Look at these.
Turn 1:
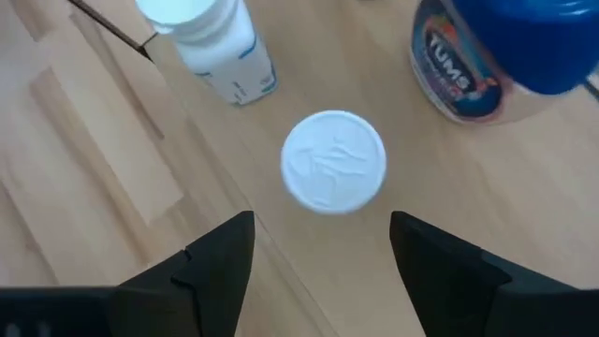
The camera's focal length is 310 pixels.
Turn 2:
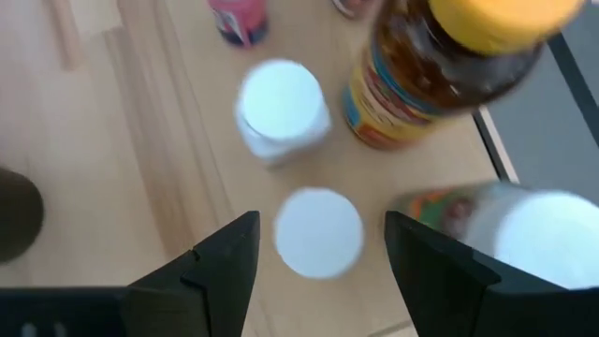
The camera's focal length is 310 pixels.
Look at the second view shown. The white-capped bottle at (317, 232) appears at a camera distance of 16 centimeters.
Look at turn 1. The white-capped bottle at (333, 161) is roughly 4 centimeters across.
